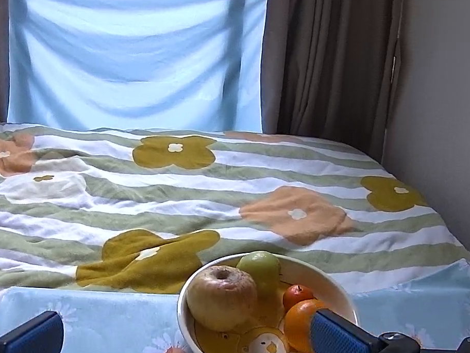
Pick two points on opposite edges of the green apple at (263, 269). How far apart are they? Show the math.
Actual size ≈ 5.1 cm
Edges: (249, 253), (277, 285)
Size in pixels = √((277 − 249)² + (285 − 253)²) = 43 px
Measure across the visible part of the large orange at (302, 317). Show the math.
Actual size ≈ 5.3 cm
Edges: (294, 348), (308, 299)
Size in pixels = √((308 − 294)² + (348 − 299)²) = 51 px
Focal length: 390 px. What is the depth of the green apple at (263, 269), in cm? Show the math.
Depth = focal length × actual size / size in pixels = 390 × 5.1 / 43 = 46.3 cm
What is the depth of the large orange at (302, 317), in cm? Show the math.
Depth = focal length × actual size / size in pixels = 390 × 5.3 / 51 = 40.5 cm
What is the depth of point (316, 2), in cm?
126.0
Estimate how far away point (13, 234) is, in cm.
88.0
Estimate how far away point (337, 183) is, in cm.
114.4
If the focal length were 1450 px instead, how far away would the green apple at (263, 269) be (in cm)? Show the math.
Depth = focal length × actual size / size in pixels = 1450 × 5.1 / 43 = 172.0 cm
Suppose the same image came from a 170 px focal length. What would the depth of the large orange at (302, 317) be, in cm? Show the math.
Depth = focal length × actual size / size in pixels = 170 × 5.3 / 51 = 17.7 cm
